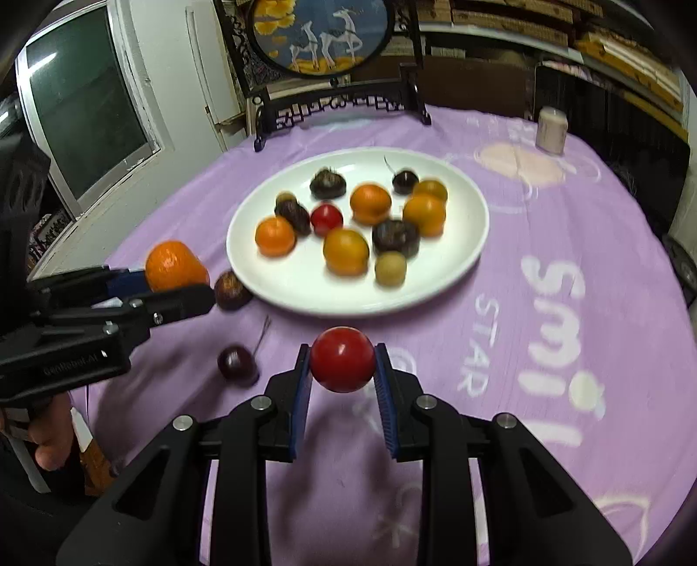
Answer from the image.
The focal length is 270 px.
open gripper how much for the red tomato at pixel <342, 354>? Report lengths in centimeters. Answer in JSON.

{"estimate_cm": 2.6}

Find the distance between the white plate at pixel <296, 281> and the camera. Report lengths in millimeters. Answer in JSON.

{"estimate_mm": 228}

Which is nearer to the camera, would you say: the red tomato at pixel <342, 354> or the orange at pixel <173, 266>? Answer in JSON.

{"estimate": "red tomato"}

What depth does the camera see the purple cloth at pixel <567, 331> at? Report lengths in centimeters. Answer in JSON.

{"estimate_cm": 15.8}

